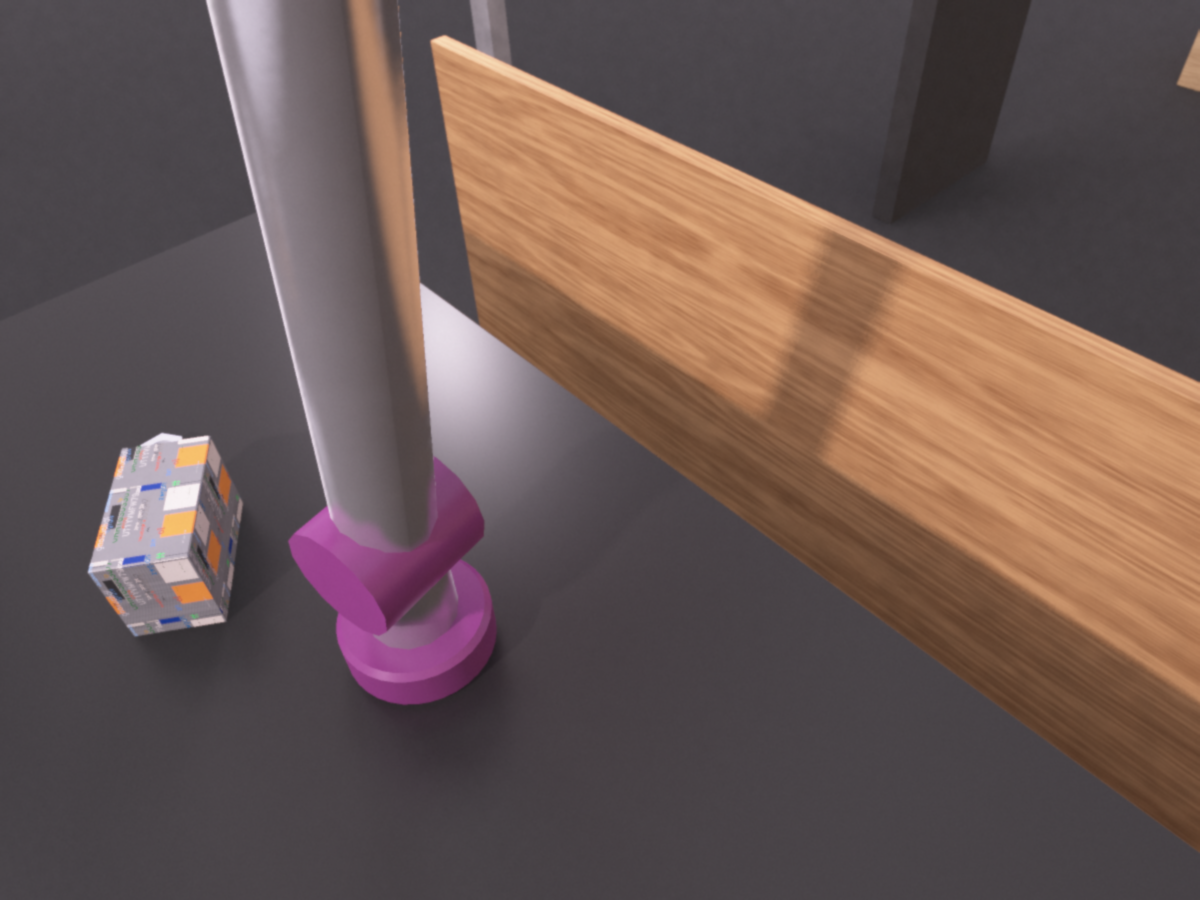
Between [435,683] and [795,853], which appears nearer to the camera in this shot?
[795,853]

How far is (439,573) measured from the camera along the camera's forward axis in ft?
1.748

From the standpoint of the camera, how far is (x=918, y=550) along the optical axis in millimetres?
879

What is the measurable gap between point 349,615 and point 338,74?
339mm

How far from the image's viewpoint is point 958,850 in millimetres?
508

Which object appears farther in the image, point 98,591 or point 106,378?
point 106,378

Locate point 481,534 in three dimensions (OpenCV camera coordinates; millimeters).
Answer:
(-72, 51, 555)

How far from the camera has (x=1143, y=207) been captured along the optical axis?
2.285 metres

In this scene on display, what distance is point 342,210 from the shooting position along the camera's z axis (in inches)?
12.79

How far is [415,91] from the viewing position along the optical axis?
2937mm

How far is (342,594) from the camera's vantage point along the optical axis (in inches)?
20.57

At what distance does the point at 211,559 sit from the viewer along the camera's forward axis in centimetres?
62.5

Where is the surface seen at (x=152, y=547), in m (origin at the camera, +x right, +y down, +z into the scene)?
(-0.289, 0.063, 0.589)

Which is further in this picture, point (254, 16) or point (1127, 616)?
point (1127, 616)

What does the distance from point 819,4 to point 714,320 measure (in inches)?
112.91

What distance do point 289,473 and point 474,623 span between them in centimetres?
24.4

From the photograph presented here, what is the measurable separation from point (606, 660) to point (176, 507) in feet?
1.002
